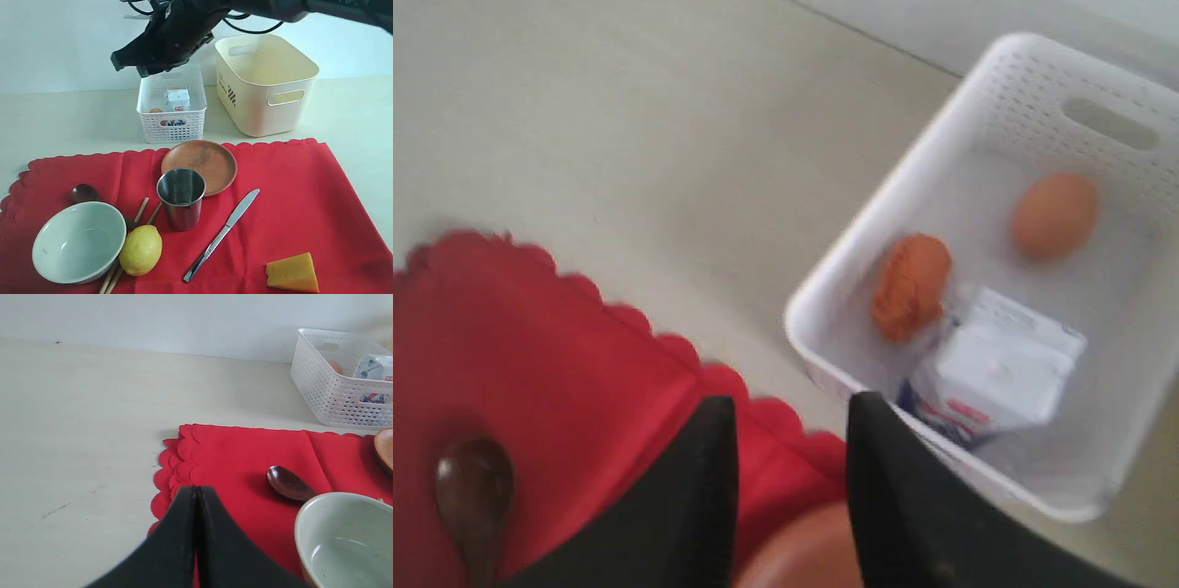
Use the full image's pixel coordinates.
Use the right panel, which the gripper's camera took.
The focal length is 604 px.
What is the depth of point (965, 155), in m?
0.40
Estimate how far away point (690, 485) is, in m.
0.08
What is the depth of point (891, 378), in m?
0.34
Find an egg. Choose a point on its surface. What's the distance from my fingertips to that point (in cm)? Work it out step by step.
Where the fingertips would meet: at (792, 440), depth ~ 12.0 cm
Egg: at (1057, 214), depth ~ 34.3 cm
Forward = object depth - fingertip depth = 34.3 - 12.0 = 22.3 cm
Right of the fingertips ~ 15.2 cm
Down from the fingertips ~ -6.5 cm
Straight-line distance = sqrt(forward**2 + right**2 + down**2) = sqrt(22.3**2 + 15.2**2 + (-6.5)**2) = 27.8 cm
